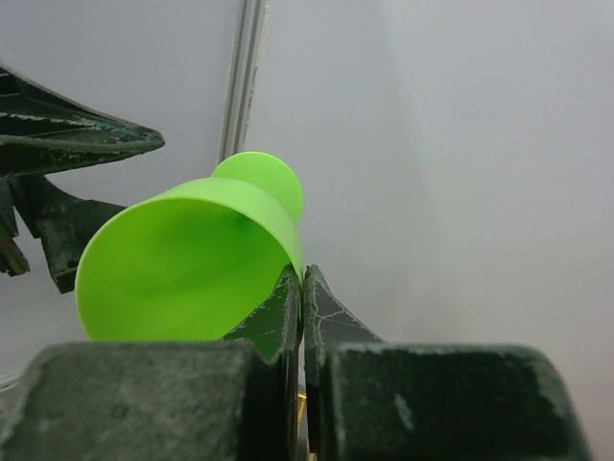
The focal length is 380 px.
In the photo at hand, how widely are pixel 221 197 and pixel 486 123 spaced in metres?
0.35

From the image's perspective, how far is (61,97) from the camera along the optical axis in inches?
7.61

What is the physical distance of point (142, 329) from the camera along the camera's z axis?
0.15m

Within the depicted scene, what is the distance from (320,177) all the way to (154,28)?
321 mm

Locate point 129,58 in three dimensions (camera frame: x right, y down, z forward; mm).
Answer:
(-252, -246, 527)

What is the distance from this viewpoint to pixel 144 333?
153 mm

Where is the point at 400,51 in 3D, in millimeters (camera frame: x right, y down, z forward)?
(112, -215, 443)

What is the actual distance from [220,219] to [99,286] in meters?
0.07

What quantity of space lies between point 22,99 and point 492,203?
16.04 inches

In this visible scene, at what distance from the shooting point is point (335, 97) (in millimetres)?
526

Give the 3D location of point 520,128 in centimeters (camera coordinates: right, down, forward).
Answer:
(21.2, -10.3, 36.9)

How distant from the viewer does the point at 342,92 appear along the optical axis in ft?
1.70

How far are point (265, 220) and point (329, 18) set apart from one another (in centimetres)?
47.7

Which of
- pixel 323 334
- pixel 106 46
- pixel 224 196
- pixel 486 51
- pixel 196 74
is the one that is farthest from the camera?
pixel 196 74

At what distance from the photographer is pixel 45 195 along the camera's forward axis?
25.6cm

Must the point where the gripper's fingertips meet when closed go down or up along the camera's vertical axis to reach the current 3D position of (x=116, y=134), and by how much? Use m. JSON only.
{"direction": "up", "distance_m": 0.067}

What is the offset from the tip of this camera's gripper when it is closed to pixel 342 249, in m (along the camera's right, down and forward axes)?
(0.055, 0.010, 0.419)

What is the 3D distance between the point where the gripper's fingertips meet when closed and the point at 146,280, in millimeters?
69

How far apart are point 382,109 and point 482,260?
0.723 feet

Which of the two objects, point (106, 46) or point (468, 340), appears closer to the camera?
point (468, 340)

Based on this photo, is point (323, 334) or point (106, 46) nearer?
point (323, 334)

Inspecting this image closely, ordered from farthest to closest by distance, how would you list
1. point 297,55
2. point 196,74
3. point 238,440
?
point 196,74 > point 297,55 > point 238,440

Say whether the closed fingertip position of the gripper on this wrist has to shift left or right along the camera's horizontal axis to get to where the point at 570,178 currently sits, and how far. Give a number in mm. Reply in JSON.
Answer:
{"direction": "right", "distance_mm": 250}

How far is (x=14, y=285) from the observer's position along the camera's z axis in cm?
55.9

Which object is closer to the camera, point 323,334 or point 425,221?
point 323,334

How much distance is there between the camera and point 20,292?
1.866ft

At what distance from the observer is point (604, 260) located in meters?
0.34
